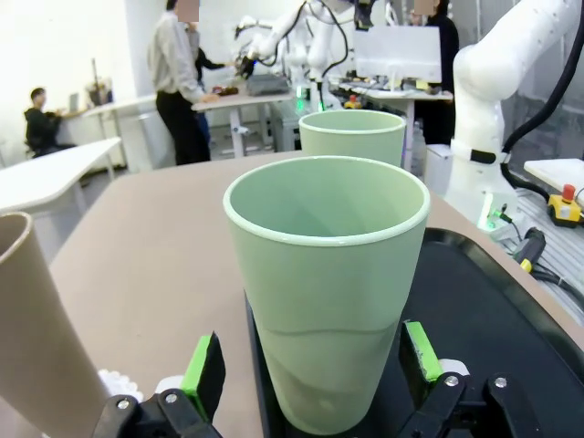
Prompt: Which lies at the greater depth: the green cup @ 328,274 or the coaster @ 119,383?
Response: The coaster

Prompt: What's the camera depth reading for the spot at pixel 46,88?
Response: 109.9 inches

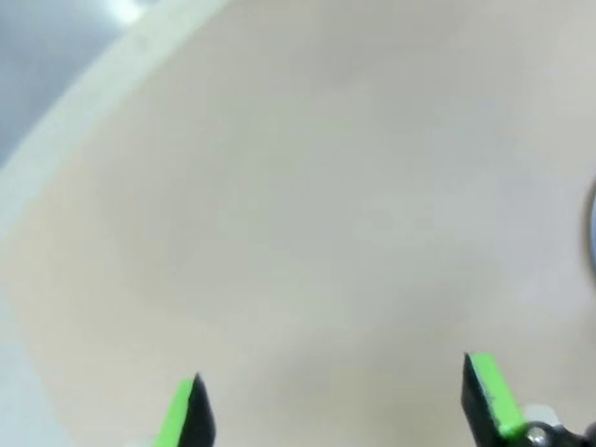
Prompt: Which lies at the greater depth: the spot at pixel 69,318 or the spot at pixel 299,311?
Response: The spot at pixel 69,318

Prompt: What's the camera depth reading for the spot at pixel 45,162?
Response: 61.5 inches

